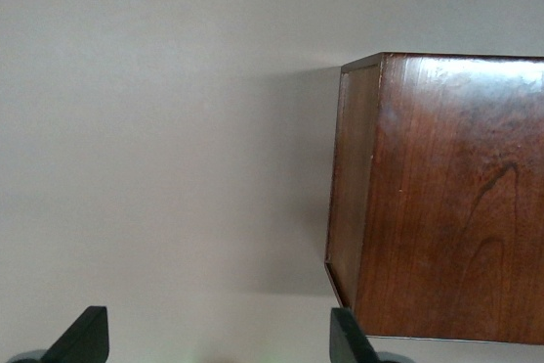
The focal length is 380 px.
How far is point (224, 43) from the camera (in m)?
0.607
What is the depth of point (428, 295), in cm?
46.1
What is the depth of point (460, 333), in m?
0.471
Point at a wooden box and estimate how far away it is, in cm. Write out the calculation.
Pixel: (439, 248)
Edge pixels: (437, 336), (446, 54)
Size in pixels = √((446 - 437)² + (336 - 54)²) = 282 px
Actual size ≈ 33.8 cm
Depth = focal length × actual size / size in pixels = 380 × 33.8 / 282 = 45.5 cm
